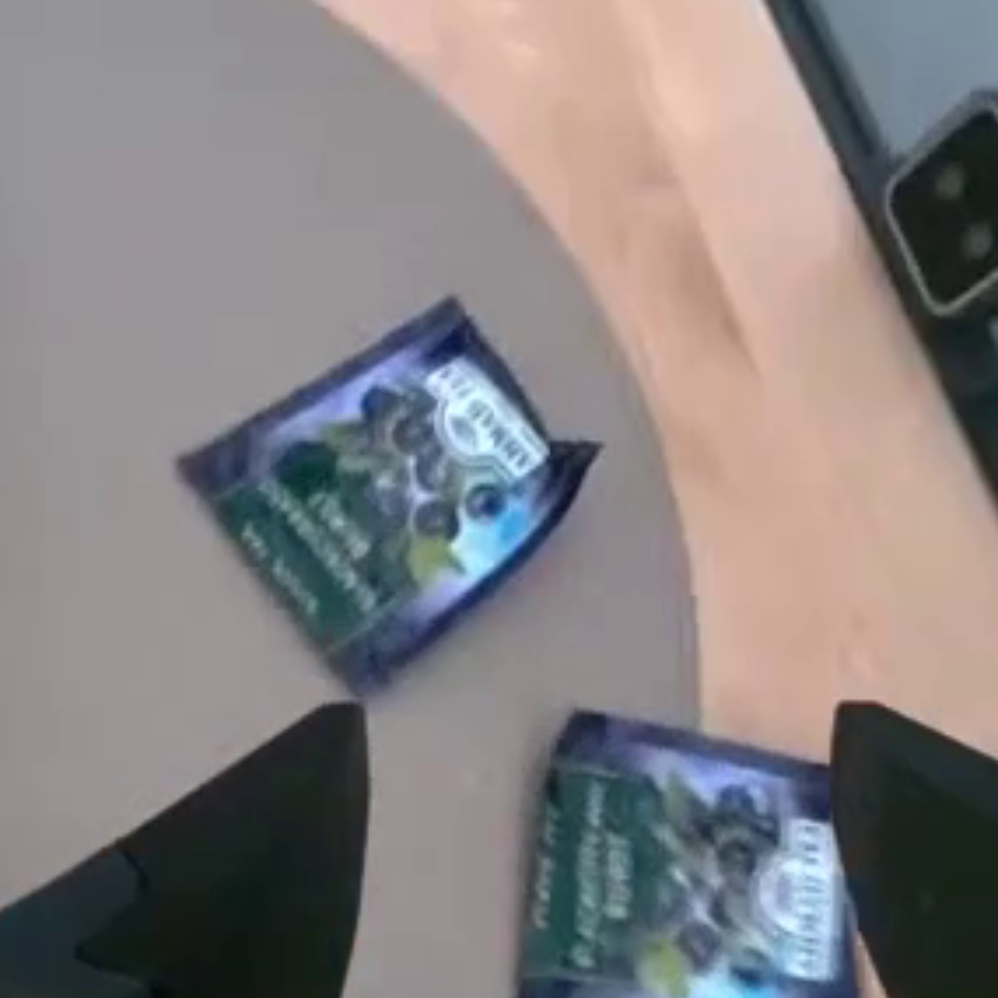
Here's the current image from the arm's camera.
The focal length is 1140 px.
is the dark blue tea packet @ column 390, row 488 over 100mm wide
No
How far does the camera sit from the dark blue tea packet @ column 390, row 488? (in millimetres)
249
